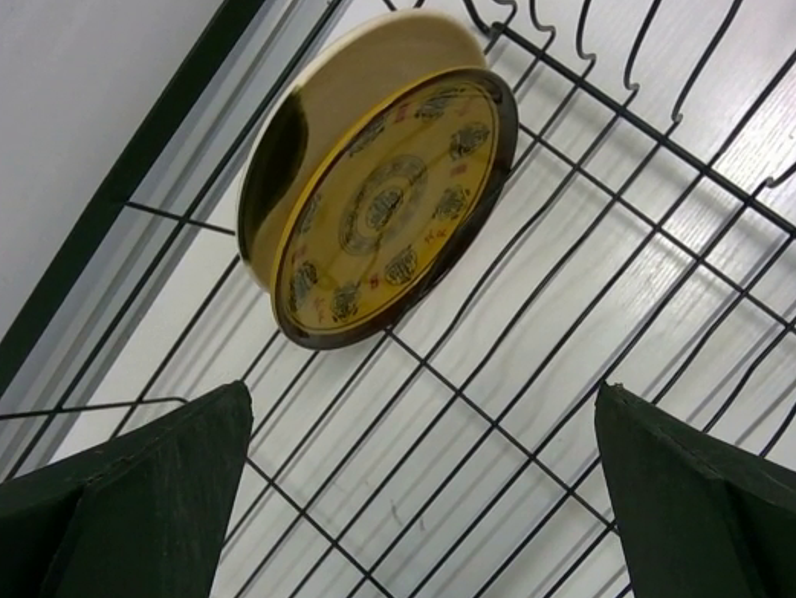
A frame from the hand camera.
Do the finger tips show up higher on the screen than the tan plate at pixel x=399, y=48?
no
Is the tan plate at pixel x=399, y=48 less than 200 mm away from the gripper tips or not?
yes
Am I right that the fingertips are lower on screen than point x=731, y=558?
no
